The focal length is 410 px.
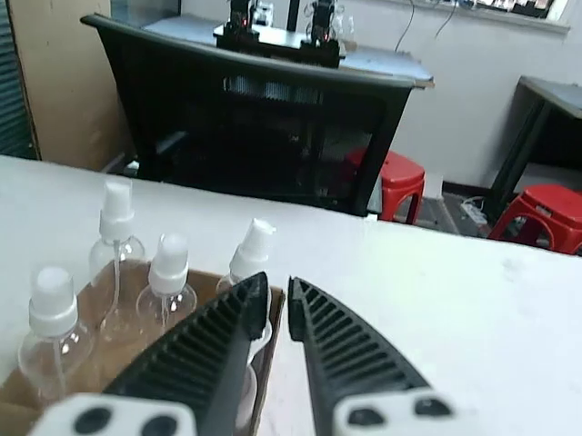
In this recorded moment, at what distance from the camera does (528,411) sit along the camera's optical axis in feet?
1.19

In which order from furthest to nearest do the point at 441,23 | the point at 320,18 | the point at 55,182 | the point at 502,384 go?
the point at 441,23 → the point at 320,18 → the point at 55,182 → the point at 502,384

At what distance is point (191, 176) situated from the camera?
2.504 ft

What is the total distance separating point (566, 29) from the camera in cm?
187.7

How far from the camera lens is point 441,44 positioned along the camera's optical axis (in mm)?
1977

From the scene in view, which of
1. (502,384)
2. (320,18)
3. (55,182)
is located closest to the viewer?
(502,384)

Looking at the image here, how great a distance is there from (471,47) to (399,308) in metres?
1.92

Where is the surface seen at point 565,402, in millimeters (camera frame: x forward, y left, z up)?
(377, -247, -171)

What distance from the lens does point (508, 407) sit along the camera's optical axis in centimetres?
36.3

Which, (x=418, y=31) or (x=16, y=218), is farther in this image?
(x=418, y=31)

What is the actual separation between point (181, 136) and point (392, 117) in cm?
36.0

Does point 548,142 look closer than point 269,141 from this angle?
No

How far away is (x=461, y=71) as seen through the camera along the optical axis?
2.03 metres

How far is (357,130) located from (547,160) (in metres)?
1.76

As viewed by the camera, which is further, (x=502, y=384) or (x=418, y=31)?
(x=418, y=31)

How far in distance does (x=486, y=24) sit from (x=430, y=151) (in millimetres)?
650

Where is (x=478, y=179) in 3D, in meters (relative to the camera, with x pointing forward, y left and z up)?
(2.293, -1.007, 0.217)

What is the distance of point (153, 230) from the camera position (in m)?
0.50

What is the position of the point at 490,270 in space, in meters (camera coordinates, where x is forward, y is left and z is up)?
(0.536, -0.251, -0.068)

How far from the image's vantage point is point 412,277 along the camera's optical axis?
19.58 inches

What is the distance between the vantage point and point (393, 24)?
1.96m

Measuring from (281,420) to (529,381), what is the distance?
24.6 cm

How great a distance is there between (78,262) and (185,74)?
343 millimetres
